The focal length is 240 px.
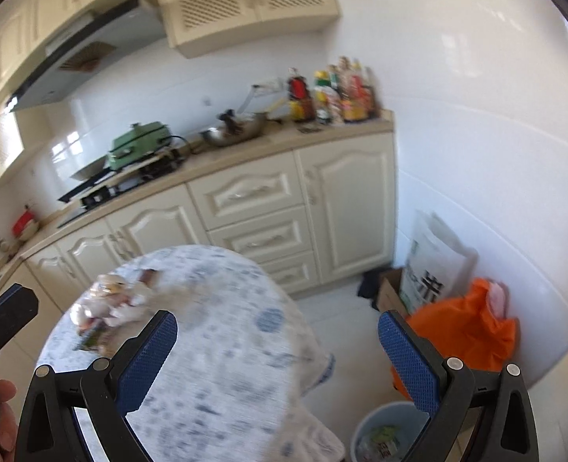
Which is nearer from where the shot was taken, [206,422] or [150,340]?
[150,340]

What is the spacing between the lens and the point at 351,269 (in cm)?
117.9

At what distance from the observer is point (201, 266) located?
1.453ft

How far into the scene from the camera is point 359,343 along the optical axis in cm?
95.0

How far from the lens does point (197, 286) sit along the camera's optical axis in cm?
39.6

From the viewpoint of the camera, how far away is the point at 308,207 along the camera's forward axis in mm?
964

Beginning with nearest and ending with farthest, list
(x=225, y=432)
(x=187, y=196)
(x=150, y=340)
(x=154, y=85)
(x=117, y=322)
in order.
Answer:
(x=150, y=340)
(x=225, y=432)
(x=117, y=322)
(x=187, y=196)
(x=154, y=85)

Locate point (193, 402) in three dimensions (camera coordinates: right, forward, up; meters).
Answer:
(-0.103, 0.215, -0.196)

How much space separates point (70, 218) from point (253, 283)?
1.185m

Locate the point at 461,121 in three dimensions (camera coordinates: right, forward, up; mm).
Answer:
(488, 487, 305)

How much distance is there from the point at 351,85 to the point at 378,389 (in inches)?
46.52

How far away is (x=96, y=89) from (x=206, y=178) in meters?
1.102

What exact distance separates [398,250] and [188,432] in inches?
45.25

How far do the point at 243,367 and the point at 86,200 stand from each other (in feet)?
4.164

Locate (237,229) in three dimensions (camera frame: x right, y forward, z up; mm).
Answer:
(-183, 961, 8)

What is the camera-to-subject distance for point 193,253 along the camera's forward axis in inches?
19.25

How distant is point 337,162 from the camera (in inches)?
34.86

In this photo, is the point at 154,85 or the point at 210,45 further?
the point at 154,85

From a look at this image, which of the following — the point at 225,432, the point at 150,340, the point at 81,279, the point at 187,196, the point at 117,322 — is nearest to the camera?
the point at 150,340

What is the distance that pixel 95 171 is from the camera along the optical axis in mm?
928

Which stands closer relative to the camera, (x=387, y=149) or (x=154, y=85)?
(x=387, y=149)

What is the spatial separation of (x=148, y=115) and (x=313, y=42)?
3.408 ft

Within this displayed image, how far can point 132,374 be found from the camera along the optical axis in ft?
0.199
